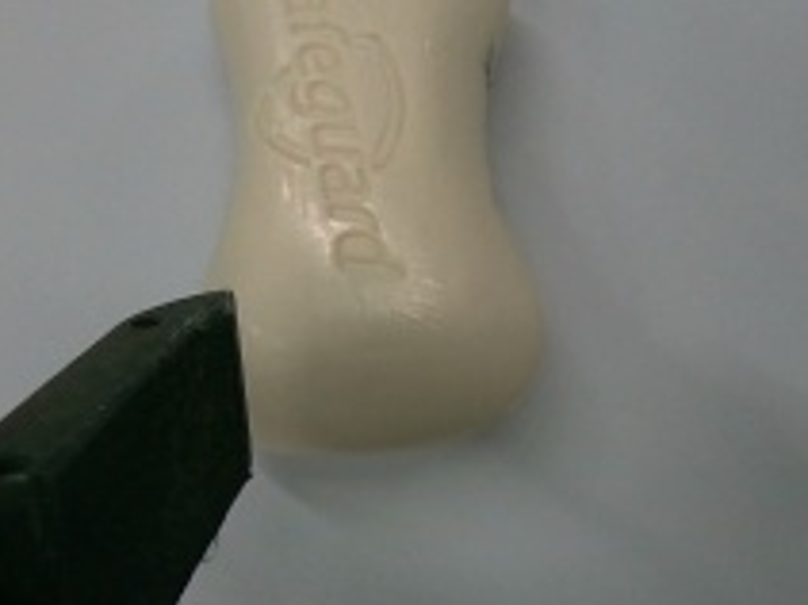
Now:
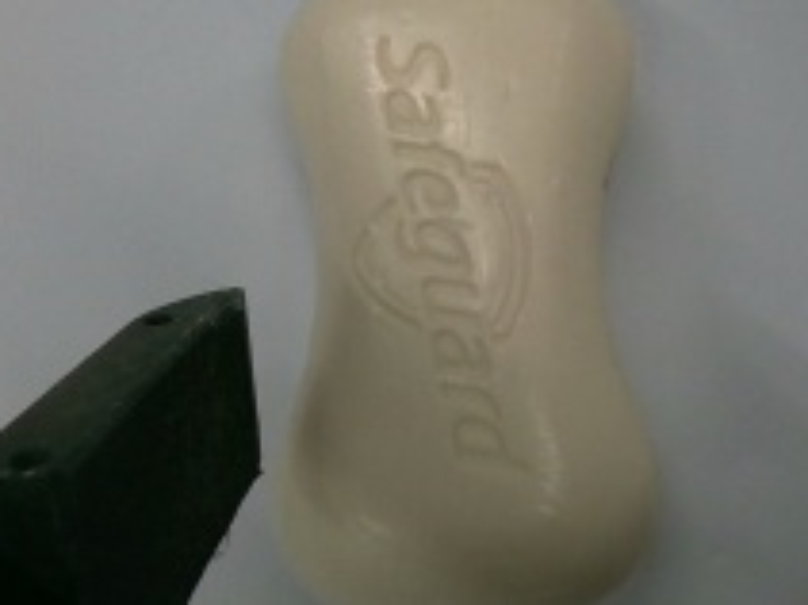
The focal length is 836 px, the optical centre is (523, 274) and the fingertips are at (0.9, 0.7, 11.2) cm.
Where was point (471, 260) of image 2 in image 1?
[353, 108]
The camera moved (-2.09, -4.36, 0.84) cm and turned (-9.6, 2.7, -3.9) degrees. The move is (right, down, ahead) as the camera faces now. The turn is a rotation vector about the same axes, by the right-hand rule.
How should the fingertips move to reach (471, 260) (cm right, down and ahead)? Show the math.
Match in image 1: (353, 108)
Lens distortion: small
With the camera's turn undone = (353, 108) rotated by (9.6, -2.7, 3.9) degrees = (319, -60)
Parallax in y = -60 - 260 = -320 px
Pixels from centre = -60 - 274 = -334 px
Depth = (focal length * move down - pixels from centre * move ahead) / parallax = (836 * (-4.36) - (-334) * 0.84) / (-320) = (-3644.96 - (-280.56)) / (-320) = -3364.4 / (-320) = 10.5 cm
Right of the camera = (x - centre x) * depth / focal length = (471 - 523) * 10.5 / 836 = -0.7 cm
Down from the camera = (y - centre y) * depth / focal length = (260 - 274) * 10.5 / 836 = -0.2 cm
From the fingertips = (right, down, depth) - fingertips = (-0.7, -0.2, 10.5) - (0.9, 0.7, 11.2) = (-1.6, -0.9, -0.7) cm
Between the fingers? maybe
